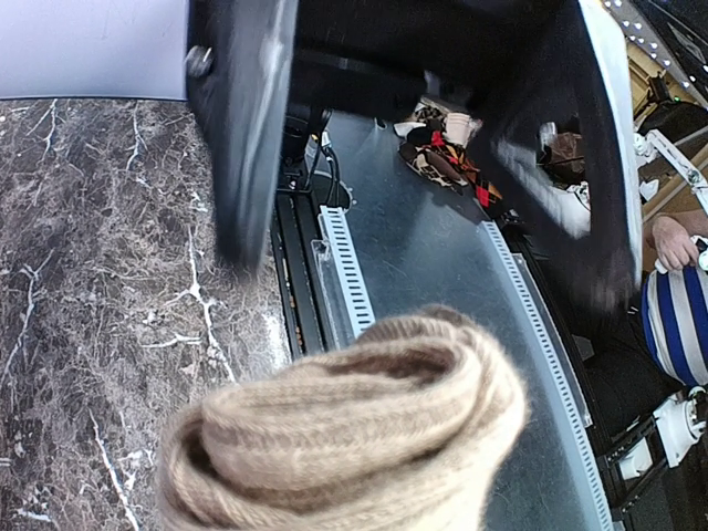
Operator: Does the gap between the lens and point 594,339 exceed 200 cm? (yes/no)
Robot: No
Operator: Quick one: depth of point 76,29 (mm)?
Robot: 496
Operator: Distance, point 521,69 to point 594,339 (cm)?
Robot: 96.8
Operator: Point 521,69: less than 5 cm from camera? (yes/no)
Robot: No
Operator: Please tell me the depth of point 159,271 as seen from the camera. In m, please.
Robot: 0.444
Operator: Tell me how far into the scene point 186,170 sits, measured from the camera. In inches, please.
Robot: 21.7
